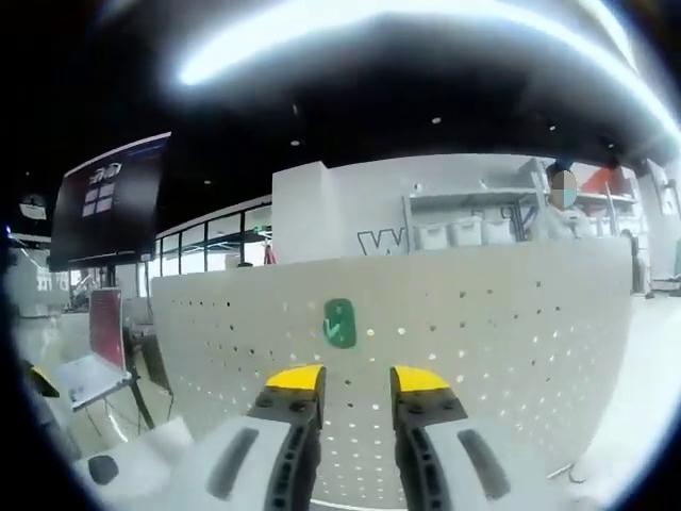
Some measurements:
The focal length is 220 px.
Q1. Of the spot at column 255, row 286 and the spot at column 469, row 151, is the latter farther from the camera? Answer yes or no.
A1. yes

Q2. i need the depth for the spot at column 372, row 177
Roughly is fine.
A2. approx. 9 ft

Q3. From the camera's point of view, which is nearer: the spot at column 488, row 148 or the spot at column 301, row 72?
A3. the spot at column 301, row 72

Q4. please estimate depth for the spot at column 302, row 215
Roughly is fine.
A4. approx. 9 ft

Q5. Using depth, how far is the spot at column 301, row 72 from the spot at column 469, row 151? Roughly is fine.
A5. approx. 8 ft

